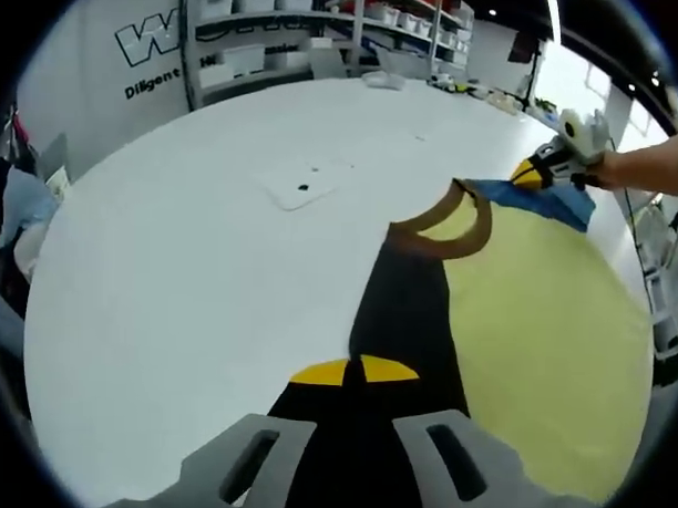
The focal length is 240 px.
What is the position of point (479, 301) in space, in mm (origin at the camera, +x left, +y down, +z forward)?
(-101, 35, 146)

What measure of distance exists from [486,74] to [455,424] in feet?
19.325

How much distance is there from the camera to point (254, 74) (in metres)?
1.309

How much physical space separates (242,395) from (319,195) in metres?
0.181

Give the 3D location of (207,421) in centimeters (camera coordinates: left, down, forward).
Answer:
(7.6, 9.5, 9.3)

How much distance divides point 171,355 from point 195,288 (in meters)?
0.054

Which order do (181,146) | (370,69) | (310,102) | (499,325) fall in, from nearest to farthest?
(499,325) → (181,146) → (310,102) → (370,69)

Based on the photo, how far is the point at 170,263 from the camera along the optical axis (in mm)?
162

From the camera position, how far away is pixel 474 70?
327.1 centimetres

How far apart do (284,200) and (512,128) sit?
80.6 cm

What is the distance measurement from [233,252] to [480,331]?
19.0 cm

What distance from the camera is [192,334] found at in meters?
0.127

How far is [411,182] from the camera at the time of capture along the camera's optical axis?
244 mm

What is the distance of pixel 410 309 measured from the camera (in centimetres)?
14.2

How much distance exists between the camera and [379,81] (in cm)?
63.2

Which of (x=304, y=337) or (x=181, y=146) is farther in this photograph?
(x=181, y=146)

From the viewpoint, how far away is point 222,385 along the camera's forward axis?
10.9cm

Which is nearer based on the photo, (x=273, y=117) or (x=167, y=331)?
(x=167, y=331)

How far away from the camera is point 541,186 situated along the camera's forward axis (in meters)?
0.230

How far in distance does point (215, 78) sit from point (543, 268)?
1937mm

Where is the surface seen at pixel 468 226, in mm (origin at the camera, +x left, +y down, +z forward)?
(-121, -26, 197)

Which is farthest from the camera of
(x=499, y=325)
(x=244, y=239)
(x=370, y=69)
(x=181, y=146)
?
(x=370, y=69)

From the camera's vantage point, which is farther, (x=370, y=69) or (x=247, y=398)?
(x=370, y=69)
